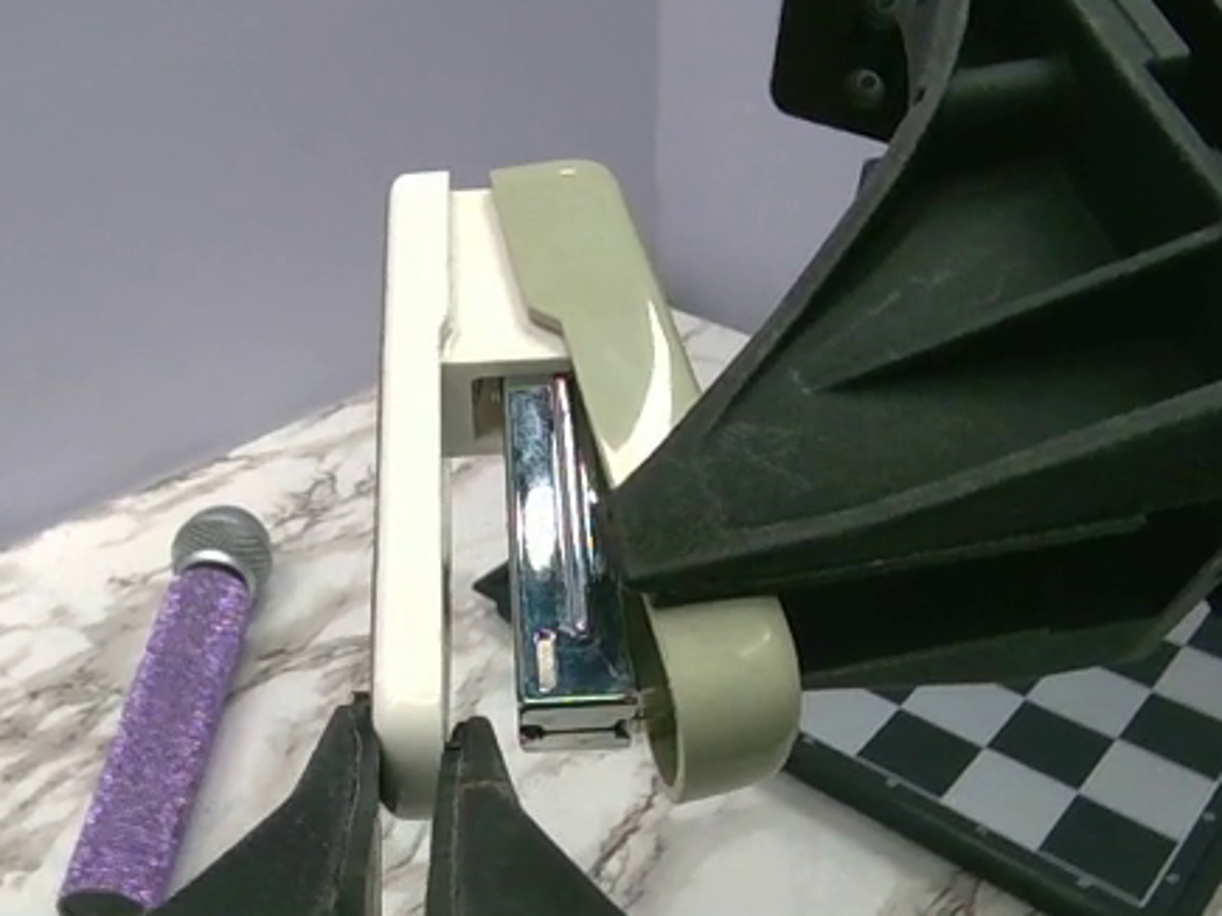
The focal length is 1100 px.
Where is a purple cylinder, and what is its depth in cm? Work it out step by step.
Position in the image: (158, 760)
Edge pixels: (115, 732), (205, 763)
Size in the image = sqrt((205 - 115)^2 + (763 - 732)^2) = 95 px
Actual size ≈ 3.9 cm
Distance from the camera = focal length * actual size / size in the image = 1100 * 3.9 / 95 = 45.2 cm
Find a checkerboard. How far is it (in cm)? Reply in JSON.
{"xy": [1099, 790], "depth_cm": 40.1}
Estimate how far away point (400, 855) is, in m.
0.431
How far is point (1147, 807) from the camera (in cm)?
39.2
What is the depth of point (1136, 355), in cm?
13.4
